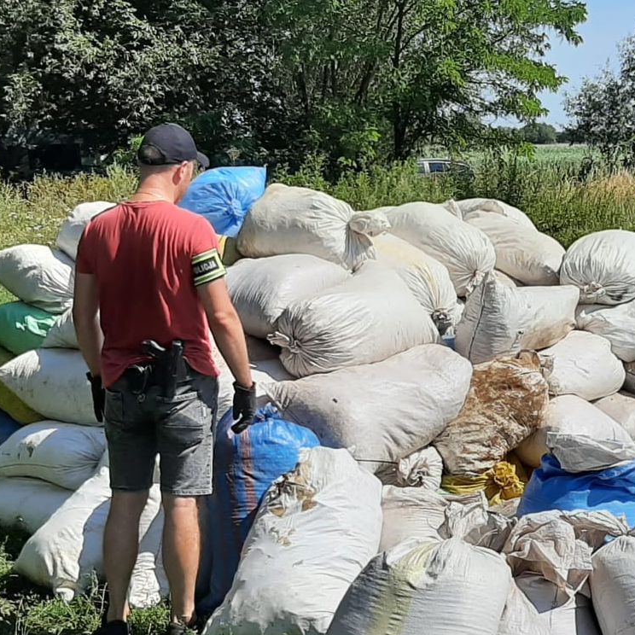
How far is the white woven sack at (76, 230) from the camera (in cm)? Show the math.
Edge pixels: (109, 202), (68, 257)
Real span ~ 31.2 cm
Span in the image = sqrt((109 - 68)**2 + (257 - 202)**2) = 69 px
Focal length ~ 1070 px
Distance = focal length * real span / span in the image = 1070 * 31.2 / 69 = 483.8 cm
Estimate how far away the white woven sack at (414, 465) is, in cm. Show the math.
Edge pixels: (377, 473), (442, 472)
Real span ~ 25.6 cm
Span in the image = sqrt((442 - 377)**2 + (473 - 472)**2) = 65 px
Distance = focal length * real span / span in the image = 1070 * 25.6 / 65 = 421.4 cm
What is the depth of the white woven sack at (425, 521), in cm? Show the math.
Edge pixels: (382, 516), (485, 523)
Real span ~ 36.6 cm
Span in the image = sqrt((485 - 382)**2 + (523 - 516)**2) = 103 px
Distance = focal length * real span / span in the image = 1070 * 36.6 / 103 = 380.2 cm
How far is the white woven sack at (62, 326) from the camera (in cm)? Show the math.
Edge pixels: (69, 309), (69, 349)
Real span ~ 17.5 cm
Span in the image = 349 - 309 = 40 px
Distance = focal length * real span / span in the image = 1070 * 17.5 / 40 = 468.1 cm
